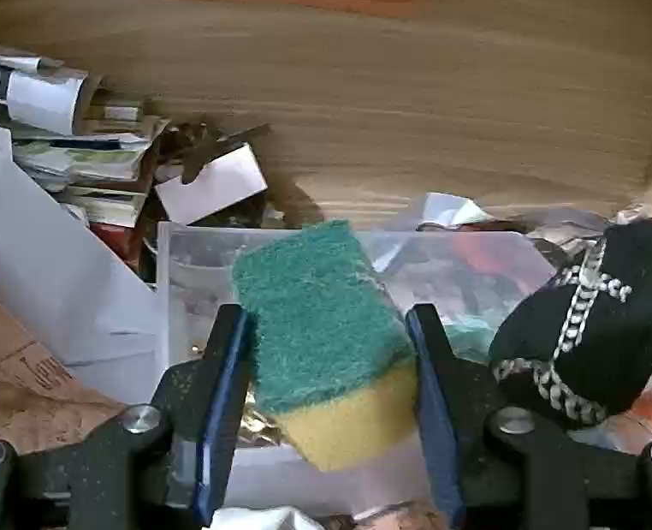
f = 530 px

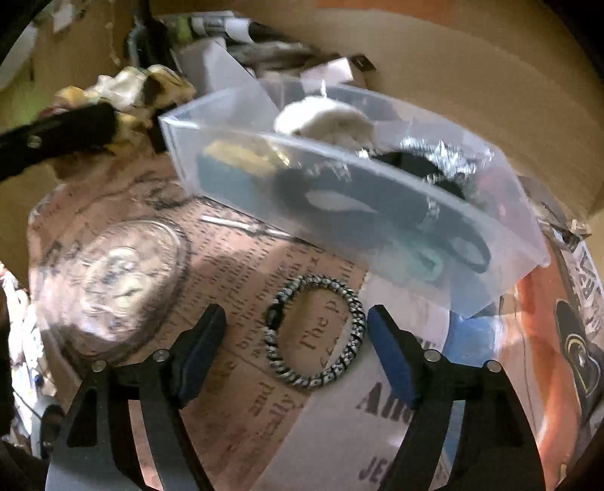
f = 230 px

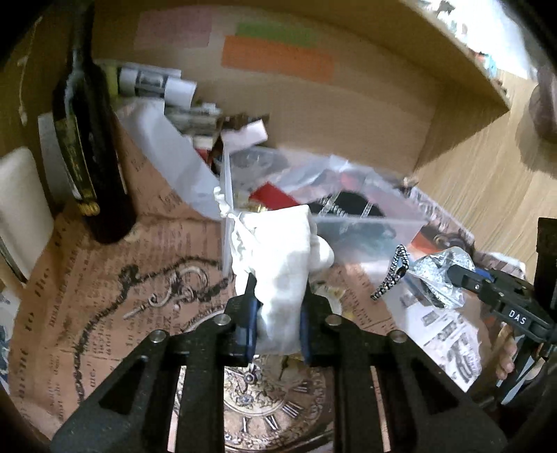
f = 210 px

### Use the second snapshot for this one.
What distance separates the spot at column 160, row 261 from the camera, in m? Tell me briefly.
Its depth is about 0.149 m.

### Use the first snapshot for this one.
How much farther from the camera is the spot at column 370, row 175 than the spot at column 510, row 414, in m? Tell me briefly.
The spot at column 370, row 175 sits 0.374 m further back.

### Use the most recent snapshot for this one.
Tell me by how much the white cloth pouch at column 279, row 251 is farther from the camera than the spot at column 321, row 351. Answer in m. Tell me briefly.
Just about 0.036 m.

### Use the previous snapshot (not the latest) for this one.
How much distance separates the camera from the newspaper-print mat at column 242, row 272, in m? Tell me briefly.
Close to 0.146 m.

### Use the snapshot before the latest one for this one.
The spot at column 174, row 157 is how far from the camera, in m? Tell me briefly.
0.153 m from the camera.

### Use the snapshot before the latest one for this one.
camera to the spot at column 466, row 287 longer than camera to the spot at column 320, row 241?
no

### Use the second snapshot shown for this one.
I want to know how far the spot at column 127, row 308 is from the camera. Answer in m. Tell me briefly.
0.121 m from the camera.

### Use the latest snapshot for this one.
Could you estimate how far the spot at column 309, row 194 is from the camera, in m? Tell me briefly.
The camera is 0.370 m from the spot at column 309, row 194.

